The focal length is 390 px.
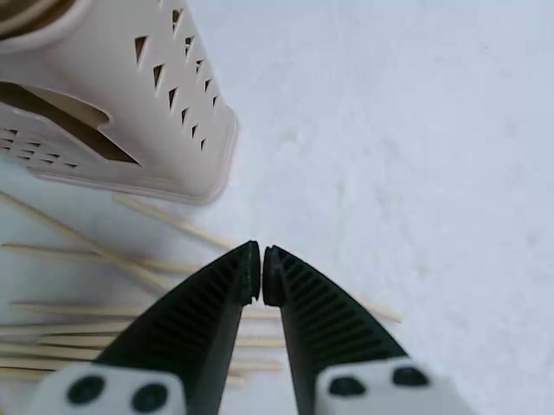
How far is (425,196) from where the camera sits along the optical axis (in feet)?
0.838

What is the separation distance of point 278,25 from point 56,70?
0.227 meters

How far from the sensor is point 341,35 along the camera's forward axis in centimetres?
30.0

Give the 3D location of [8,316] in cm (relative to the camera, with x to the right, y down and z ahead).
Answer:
(-18.1, 7.1, 25.4)

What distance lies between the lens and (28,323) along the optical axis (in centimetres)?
25.2

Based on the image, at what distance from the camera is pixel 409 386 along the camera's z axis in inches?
2.94

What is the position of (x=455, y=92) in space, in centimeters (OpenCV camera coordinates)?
(12.0, -8.1, 27.7)

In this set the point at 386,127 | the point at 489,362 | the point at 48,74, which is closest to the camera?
the point at 48,74

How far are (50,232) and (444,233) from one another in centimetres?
26.3

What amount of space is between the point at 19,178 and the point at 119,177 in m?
0.099

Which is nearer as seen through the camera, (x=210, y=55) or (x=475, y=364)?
(x=475, y=364)

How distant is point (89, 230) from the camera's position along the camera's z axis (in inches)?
10.55

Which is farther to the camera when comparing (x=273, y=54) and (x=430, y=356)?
(x=273, y=54)

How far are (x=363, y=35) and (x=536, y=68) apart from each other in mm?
125

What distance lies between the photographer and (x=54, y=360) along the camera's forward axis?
24.3cm

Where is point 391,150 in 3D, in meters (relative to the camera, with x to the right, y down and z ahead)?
(0.073, -0.040, 0.268)

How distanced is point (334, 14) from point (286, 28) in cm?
3.9

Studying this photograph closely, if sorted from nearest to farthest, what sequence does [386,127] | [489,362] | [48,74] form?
1. [48,74]
2. [489,362]
3. [386,127]

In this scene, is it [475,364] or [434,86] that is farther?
[434,86]

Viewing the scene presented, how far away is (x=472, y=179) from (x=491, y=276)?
6.3cm

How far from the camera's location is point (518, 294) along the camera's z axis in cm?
23.2

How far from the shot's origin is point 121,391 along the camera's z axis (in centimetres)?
7.2

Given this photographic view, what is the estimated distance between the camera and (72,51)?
0.112 metres
